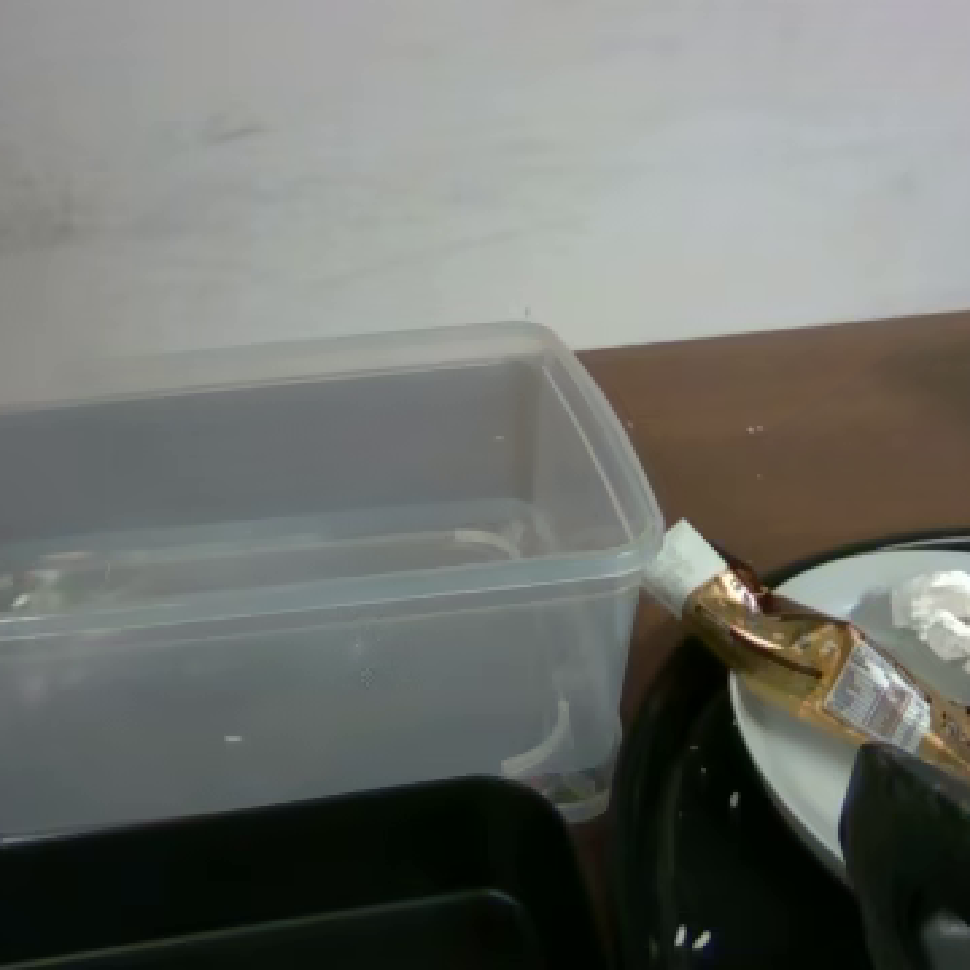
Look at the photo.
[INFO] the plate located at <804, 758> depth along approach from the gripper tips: 150 millimetres.
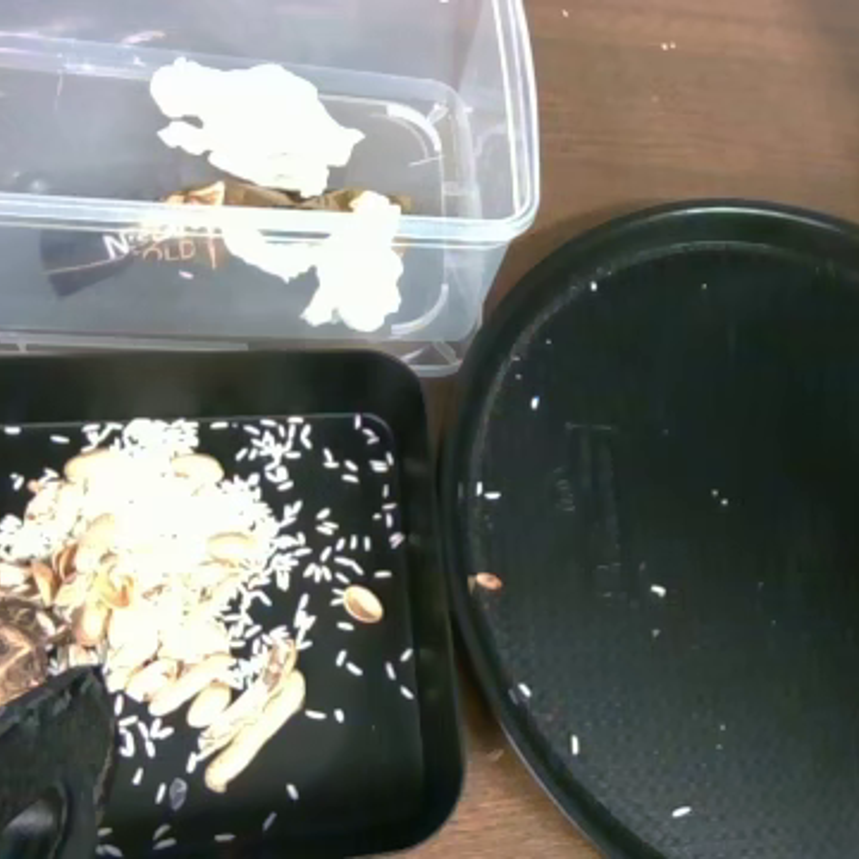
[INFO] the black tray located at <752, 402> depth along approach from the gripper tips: 291 millimetres.
